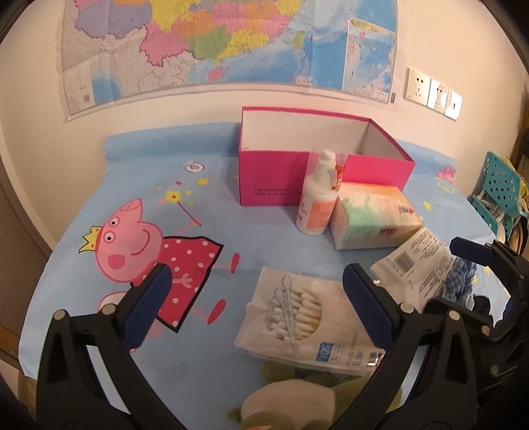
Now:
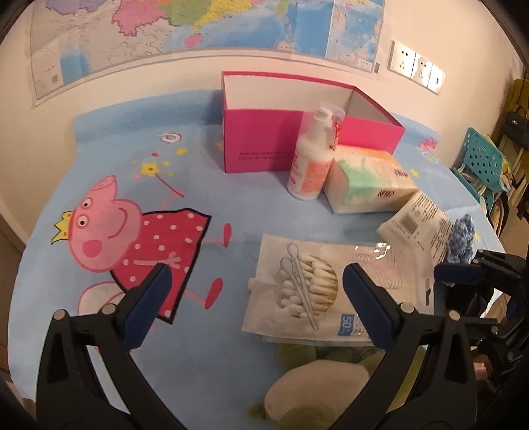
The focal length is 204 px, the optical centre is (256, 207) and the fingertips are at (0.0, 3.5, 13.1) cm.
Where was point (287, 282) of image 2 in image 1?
[277, 309]
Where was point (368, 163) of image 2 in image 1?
[372, 201]
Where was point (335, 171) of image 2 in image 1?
[339, 210]
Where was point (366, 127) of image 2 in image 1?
[374, 164]
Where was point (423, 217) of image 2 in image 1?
[422, 255]
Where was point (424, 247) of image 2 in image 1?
[414, 286]
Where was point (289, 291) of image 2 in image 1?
[278, 317]
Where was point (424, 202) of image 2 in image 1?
[426, 239]
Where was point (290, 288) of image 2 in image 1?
[279, 314]
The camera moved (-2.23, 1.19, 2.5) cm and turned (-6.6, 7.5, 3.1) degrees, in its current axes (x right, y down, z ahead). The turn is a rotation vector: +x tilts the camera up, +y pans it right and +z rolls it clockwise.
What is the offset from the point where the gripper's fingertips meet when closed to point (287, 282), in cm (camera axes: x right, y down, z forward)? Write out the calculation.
Match in image 1: (277, 309)
Lens distortion: small
With the camera's turn undone = (277, 309) rotated by (6.6, -7.5, -3.1) degrees = (254, 280)
Parallax in x = 254 - 287 = -33 px
Pixels from centre = 254 - 256 = -2 px
Depth = (focal length × move right - pixels from centre × move ahead) / parallax = (204 × (-2.23) - (-2) × 2.5) / (-33) = (-454.92 - (-5)) / (-33) = -449.92 / (-33) = 13.6 cm
Right of the camera ≈ 2.2 cm
Down from the camera ≈ 5.2 cm
From the fingertips = (right, down, depth) - fingertips = (2.2, 5.2, 13.6) - (0.0, 3.5, 13.1) = (2.2, 1.7, 0.5) cm
Between the fingers? no
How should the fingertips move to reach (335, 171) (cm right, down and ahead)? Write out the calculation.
Match in image 1: (339, 210)
Lens distortion: small
With the camera's turn undone = (339, 210) rotated by (6.6, -7.5, -3.1) degrees = (309, 183)
Parallax in x = 309 - 335 = -26 px
Pixels from centre = 309 - 256 = 53 px
Depth = (focal length × move right - pixels from centre × move ahead) / parallax = (204 × (-2.23) - 53 × 2.5) / (-26) = (-454.92 - 132.5) / (-26) = -587.42 / (-26) = 22.6 cm
Right of the camera ≈ 9.3 cm
Down from the camera ≈ -4.3 cm
From the fingertips = (right, down, depth) - fingertips = (9.3, -4.3, 22.6) - (0.0, 3.5, 13.1) = (9.3, -7.8, 9.5) cm
Between the fingers? no
